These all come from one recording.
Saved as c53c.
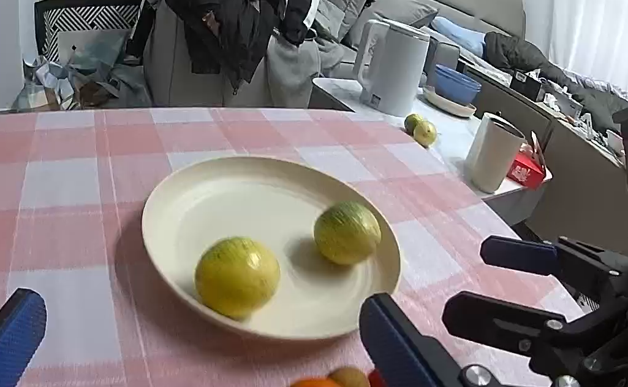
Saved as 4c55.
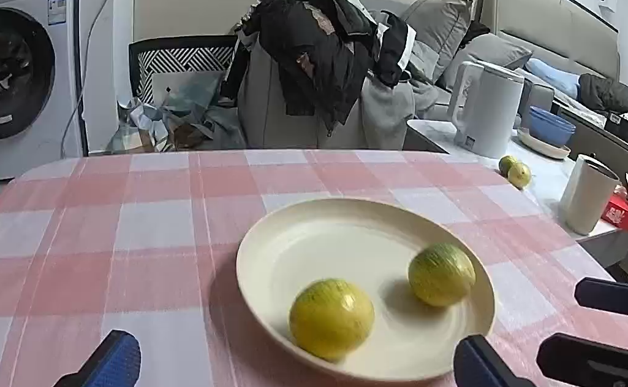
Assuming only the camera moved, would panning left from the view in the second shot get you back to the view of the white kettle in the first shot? no
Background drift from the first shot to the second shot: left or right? right
